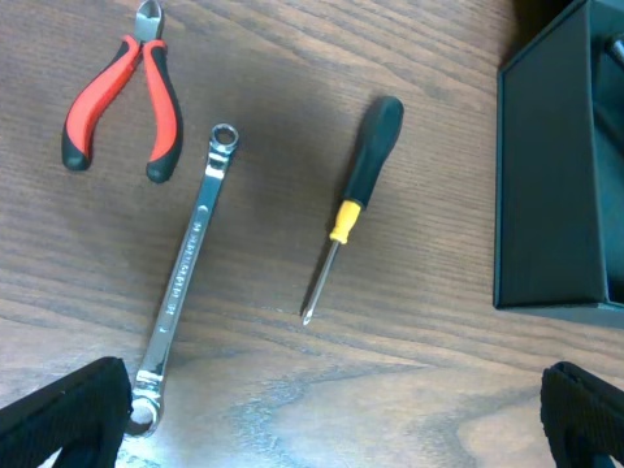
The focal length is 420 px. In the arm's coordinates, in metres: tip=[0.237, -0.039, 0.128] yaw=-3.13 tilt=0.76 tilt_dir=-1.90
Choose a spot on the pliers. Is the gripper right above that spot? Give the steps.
Pliers: at (95, 98)
Going straight down, the gripper lands at: (256, 360)
Error right in the picture ≈ -0.091 m
Error up in the picture ≈ 0.132 m
Picture right, in the arm's axes = (cos(yaw), sin(yaw)) = (cos(-3.13), sin(-3.13)) = (-1.000, -0.012)
Picture up, in the arm's axes = (-sin(yaw), cos(yaw)) = (0.012, -1.000)
Move = error right · picture right + error up · picture up = -0.091 · (-1.000, -0.012) + 0.132 · (0.012, -1.000) = (0.093, -0.131) m
Goal = tip + move = (0.237, -0.039) + (0.093, -0.131) = (0.330, -0.170) m
Distance to move = √(0.093² + (-0.131)²) = 0.161 m
Lined up (within 0.02 m)? 0.161 ≥ 0.02, so no
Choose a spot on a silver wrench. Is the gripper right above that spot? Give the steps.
Silver wrench: at (147, 389)
Going straight down, the gripper lands at: (256, 360)
Error right in the picture ≈ -0.052 m
Error up in the picture ≈ -0.013 m
Picture right, in the arm's axes = (cos(yaw), sin(yaw)) = (cos(-3.13), sin(-3.13)) = (-1.000, -0.012)
Picture up, in the arm's axes = (-sin(yaw), cos(yaw)) = (0.012, -1.000)
Move = error right · picture right + error up · picture up = -0.052 · (-1.000, -0.012) + (-0.013) · (0.012, -1.000) = (0.052, 0.014) m
Goal = tip + move = (0.237, -0.039) + (0.052, 0.014) = (0.289, -0.025) m
Distance to move = √(0.052² + 0.014²) = 0.054 m
Lined up (within 0.02 m)? 0.054 ≥ 0.02, so no
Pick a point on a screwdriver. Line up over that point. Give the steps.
Screwdriver: at (378, 134)
Going straight down, the gripper lands at: (256, 360)
Error right in the picture ≈ 0.065 m
Error up in the picture ≈ 0.132 m
Picture right, in the arm's axes = (cos(yaw), sin(yaw)) = (cos(-3.13), sin(-3.13)) = (-1.000, -0.012)
Picture up, in the arm's axes = (-sin(yaw), cos(yaw)) = (0.012, -1.000)
Move = error right · picture right + error up · picture up = 0.065 · (-1.000, -0.012) + 0.132 · (0.012, -1.000) = (-0.063, -0.133) m
Goal = tip + move = (0.237, -0.039) + (-0.063, -0.133) = (0.174, -0.172) m
Distance to move = √((-0.063)² + (-0.133)²) = 0.147 m
Lined up before moving (within 0.02 m)? 0.147 ≥ 0.02, so no
